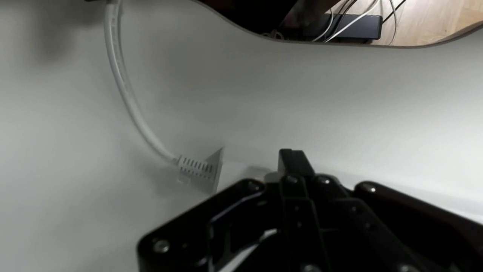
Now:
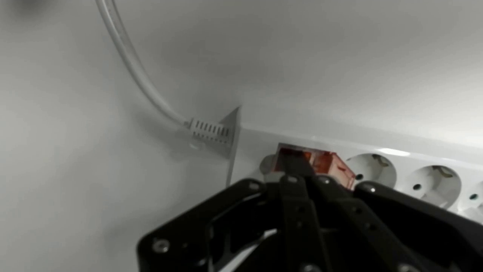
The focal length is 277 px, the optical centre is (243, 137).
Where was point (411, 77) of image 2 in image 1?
[365, 128]
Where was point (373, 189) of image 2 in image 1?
on the gripper
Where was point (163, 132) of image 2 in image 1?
[152, 168]
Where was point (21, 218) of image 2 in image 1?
[0, 252]
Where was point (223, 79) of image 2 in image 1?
[209, 123]
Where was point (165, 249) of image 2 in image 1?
on the gripper
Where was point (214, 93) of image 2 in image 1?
[200, 135]
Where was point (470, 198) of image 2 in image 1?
hidden
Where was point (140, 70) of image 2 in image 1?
[138, 113]
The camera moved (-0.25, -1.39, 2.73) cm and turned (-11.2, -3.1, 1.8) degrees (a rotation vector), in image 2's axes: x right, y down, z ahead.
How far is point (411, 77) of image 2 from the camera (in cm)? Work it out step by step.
In image 1: (365, 128)
Lens distortion: small
With the camera's turn undone = (365, 128) rotated by (11.2, 3.1, -1.8) degrees = (386, 67)
Parallax in x = 386 - 411 = -25 px
Pixels from centre = 386 - 243 = 143 px
Depth = (focal length · move right - pixels from centre · move ahead) / parallax = (277 · (-0.25) - 143 · 2.73) / (-25) = (-69.25 - 390.39) / (-25) = -459.64 / (-25) = 18.4 cm
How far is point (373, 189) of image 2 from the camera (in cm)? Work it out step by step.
In image 1: it moves with the camera, so can't triangulate
Estimated depth ≈ 11.8 cm
